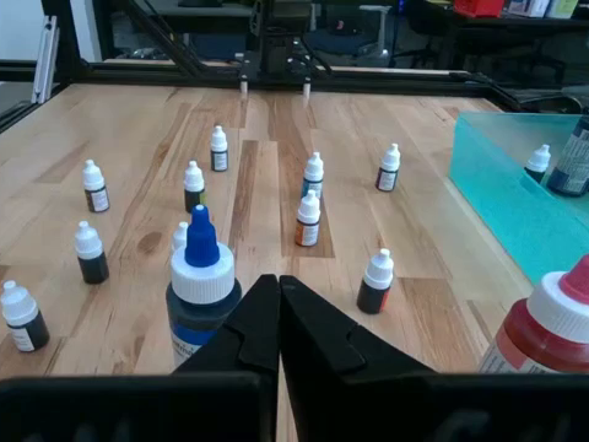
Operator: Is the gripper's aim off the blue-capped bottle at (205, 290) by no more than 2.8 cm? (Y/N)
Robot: N
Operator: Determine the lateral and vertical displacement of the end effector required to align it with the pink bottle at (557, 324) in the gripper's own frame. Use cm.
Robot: right by 11.2 cm, down by 3.6 cm
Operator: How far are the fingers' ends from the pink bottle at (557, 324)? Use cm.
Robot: 12.3 cm
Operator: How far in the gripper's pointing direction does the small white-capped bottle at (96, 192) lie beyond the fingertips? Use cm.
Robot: 25.1 cm
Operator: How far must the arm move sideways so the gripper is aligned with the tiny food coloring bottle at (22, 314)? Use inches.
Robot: left by 5.5 in
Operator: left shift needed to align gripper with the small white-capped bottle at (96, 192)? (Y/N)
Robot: Y
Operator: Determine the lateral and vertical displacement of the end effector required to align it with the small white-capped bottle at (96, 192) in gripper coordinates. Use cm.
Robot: left by 14.4 cm, down by 4.5 cm
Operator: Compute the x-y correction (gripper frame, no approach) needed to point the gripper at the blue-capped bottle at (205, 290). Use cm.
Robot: left by 2.7 cm, down by 2.9 cm
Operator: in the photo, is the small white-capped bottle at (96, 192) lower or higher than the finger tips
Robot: higher
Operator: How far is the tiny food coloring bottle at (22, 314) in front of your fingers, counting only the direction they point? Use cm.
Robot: 10.2 cm
